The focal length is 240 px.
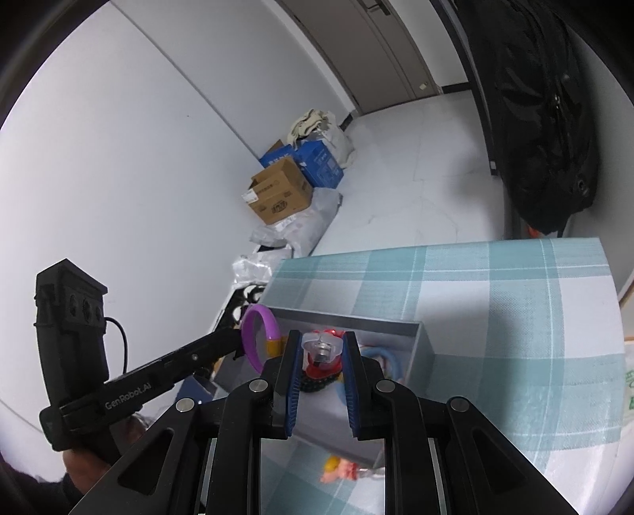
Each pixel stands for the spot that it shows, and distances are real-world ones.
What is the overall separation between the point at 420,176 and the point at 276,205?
696 mm

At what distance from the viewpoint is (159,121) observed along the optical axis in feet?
2.463

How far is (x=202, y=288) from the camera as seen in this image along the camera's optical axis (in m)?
1.004

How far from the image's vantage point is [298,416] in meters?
0.208

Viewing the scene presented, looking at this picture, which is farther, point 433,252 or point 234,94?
point 234,94

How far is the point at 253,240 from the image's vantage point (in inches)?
47.48

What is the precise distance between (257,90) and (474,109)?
145.7 cm

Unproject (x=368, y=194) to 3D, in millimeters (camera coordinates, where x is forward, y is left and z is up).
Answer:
(1141, -225, 393)

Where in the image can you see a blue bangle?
(380,353)

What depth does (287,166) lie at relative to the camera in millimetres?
1027

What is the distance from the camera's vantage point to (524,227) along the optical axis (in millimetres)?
563

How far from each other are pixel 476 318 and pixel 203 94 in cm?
143.5

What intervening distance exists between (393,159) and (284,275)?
1.172 m

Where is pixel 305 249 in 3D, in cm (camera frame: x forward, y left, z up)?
(105.4, 7.4, 10.8)

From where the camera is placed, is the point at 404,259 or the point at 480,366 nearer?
the point at 480,366

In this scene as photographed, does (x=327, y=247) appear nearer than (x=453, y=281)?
No

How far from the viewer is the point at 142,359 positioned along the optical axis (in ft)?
2.474

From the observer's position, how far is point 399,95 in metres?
1.738
